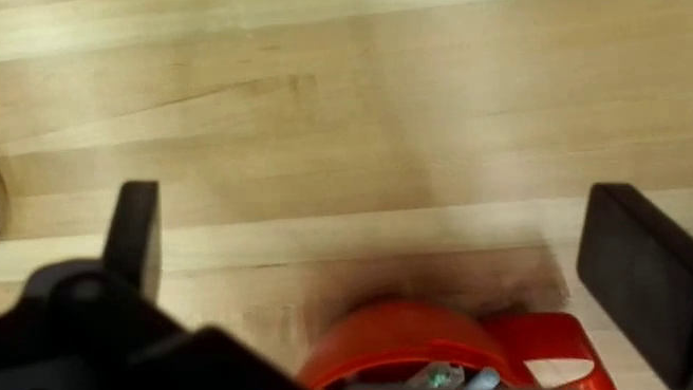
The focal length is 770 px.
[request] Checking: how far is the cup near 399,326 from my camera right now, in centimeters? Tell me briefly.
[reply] Depth: 39.1 centimetres.
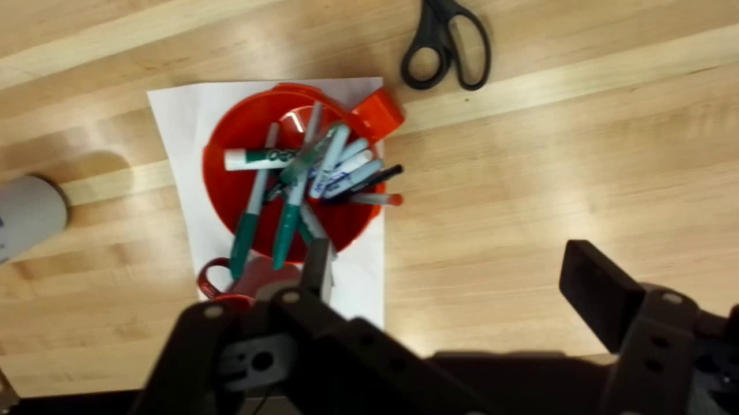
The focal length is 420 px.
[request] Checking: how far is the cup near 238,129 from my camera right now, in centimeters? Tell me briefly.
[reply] Depth: 34.5 centimetres.
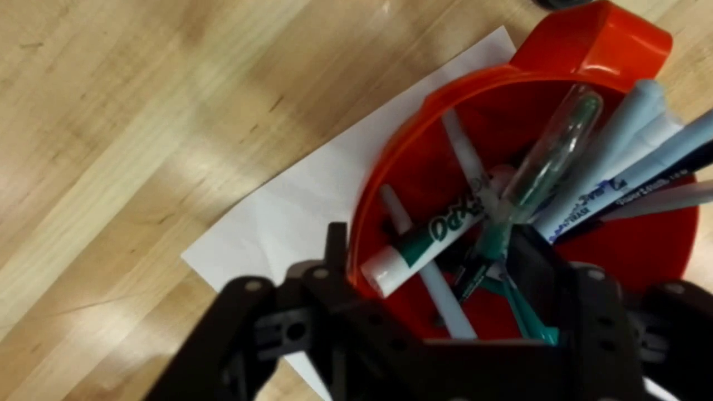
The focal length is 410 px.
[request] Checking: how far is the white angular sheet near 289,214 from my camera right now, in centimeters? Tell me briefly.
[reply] Depth: 23.2 centimetres.
